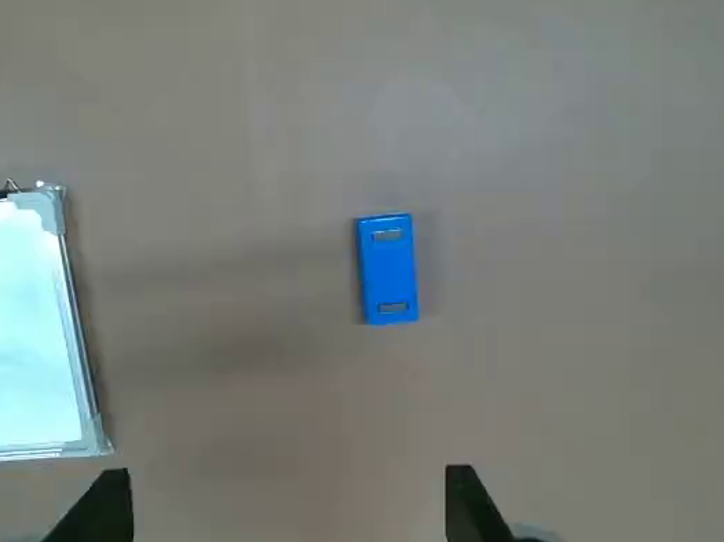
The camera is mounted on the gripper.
Question: How far is the blue eraser from where the fingertips are?
Answer: 37.8 cm

